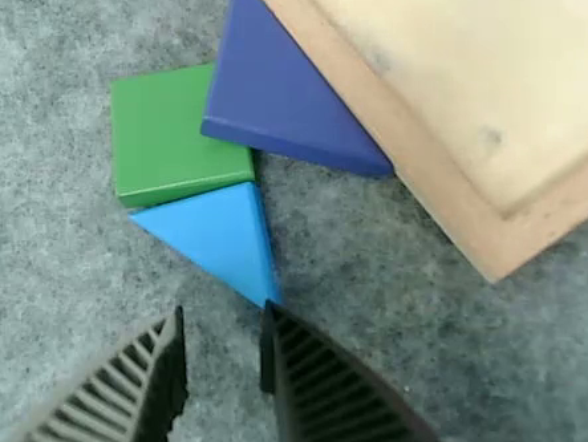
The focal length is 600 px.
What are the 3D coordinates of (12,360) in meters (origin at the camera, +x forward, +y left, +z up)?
(0.145, 0.070, -0.035)

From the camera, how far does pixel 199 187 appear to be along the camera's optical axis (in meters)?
0.140

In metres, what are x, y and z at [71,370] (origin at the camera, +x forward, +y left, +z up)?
(0.142, 0.054, -0.036)

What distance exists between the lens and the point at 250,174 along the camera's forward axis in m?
0.138

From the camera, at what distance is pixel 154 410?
9.8 centimetres

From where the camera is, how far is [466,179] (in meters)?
0.135

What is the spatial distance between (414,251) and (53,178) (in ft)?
0.315

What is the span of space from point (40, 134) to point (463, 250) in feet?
0.379

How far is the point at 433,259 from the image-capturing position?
0.138m

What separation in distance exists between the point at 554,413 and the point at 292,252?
63mm

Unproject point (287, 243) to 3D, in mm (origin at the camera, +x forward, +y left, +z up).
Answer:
(142, 2, -5)

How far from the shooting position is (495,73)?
0.474 feet

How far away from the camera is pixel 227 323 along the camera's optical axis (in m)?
0.140

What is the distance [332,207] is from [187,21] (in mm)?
71

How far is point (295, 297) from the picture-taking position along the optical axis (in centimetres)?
13.9

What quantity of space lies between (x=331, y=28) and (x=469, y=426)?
94 mm

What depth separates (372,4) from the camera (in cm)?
15.2

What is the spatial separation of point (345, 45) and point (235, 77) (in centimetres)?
2.7
